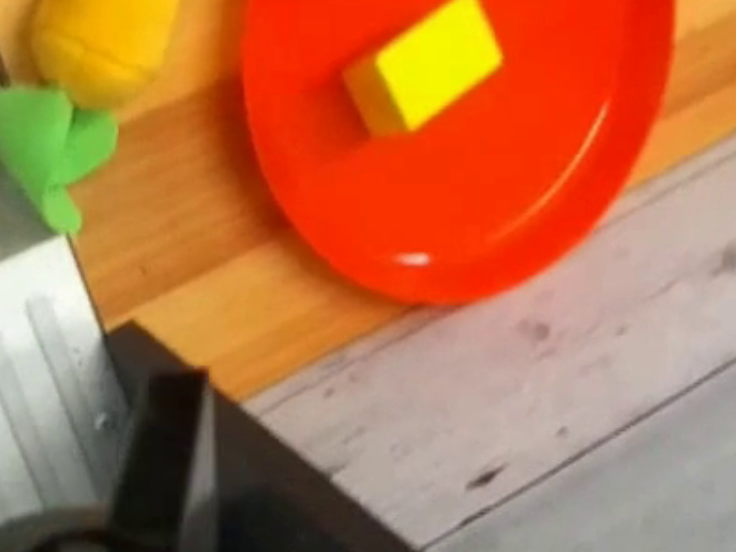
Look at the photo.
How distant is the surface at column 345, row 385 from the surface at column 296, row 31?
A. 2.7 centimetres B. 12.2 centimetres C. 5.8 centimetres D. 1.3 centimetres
B.
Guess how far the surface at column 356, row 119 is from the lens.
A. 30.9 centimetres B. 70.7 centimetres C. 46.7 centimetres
C.
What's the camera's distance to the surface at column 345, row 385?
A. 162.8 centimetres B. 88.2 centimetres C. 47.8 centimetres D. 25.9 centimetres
C.
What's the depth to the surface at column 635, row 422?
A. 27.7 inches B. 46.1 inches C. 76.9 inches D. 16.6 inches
D.
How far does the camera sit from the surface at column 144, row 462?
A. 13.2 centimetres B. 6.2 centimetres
A.
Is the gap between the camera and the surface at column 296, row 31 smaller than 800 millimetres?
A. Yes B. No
A.
